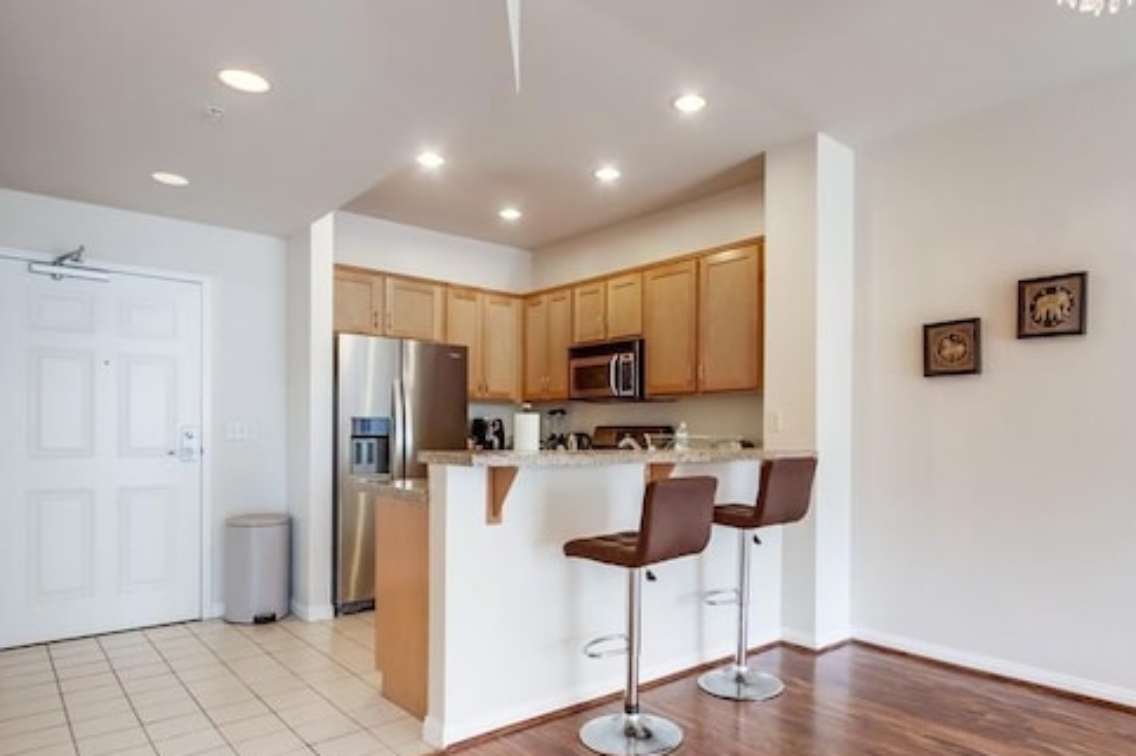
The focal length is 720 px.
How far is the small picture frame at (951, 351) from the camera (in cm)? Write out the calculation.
Opposite edges: (951, 320), (951, 376)
True size ~ 27.0 cm
Size in pixels = 376 - 320 = 56 px
Depth = focal length * true size / size in pixels = 720 * 27.0 / 56 = 347.1 cm
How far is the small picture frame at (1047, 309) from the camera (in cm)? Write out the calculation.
Opposite edges: (1016, 305), (1086, 305)
True size ~ 30.9 cm
Size in pixels = 1086 - 1016 = 70 px
Depth = focal length * true size / size in pixels = 720 * 30.9 / 70 = 317.8 cm
